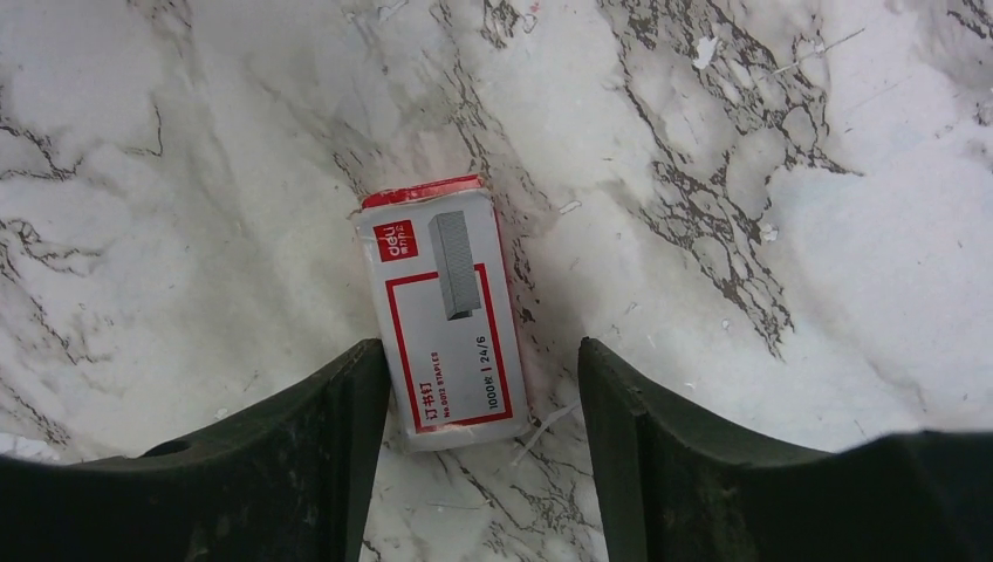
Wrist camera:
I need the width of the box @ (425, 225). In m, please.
0.035 metres.
